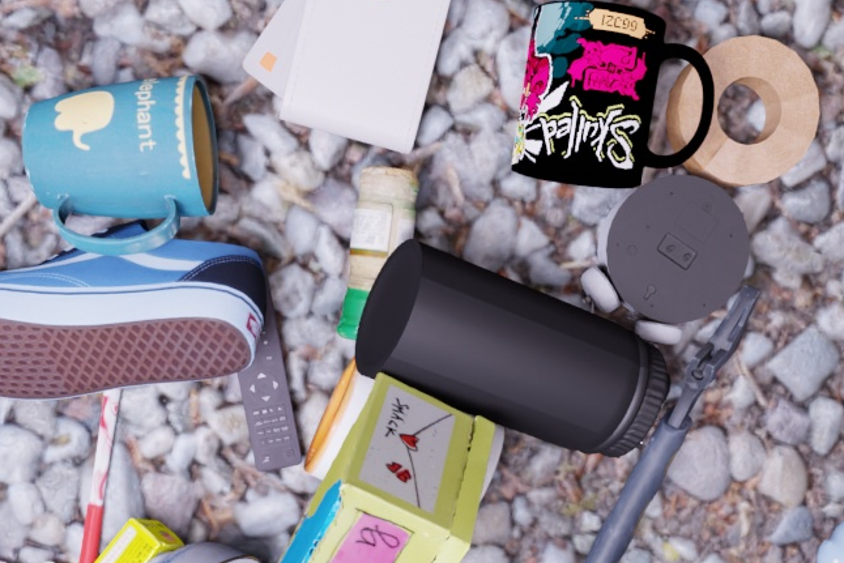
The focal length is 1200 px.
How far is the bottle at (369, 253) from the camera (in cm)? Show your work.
Edges: (378, 166), (354, 339)
Actual size parallel to the image plane ≈ 11.2 cm
Apparent size = sqrt((378 - 354)^2 + (339 - 166)^2) = 175 px
Distance from the camera = focal length * actual size / apparent size = 1200 * 11.2 / 175 = 76.8 cm
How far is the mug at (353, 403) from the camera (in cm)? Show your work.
Edges: (321, 415), (487, 490)
Actual size parallel to the image plane ≈ 11.6 cm
Apparent size = sqrt((487 - 321)^2 + (490 - 415)^2) = 182 px
Distance from the camera = focal length * actual size / apparent size = 1200 * 11.6 / 182 = 76.5 cm
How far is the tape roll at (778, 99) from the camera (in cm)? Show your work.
Edges: (665, 110), (819, 110)
Actual size parallel to the image plane ≈ 10.1 cm
Apparent size = 819 - 665 = 154 px
Distance from the camera = focal length * actual size / apparent size = 1200 * 10.1 / 154 = 78.7 cm
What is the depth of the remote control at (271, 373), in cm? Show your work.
Edges: (262, 277), (296, 464)
Actual size parallel to the image plane ≈ 12.5 cm
Apparent size = sqrt((296 - 262)^2 + (464 - 277)^2) = 190 px
Distance from the camera = focal length * actual size / apparent size = 1200 * 12.5 / 190 = 78.9 cm
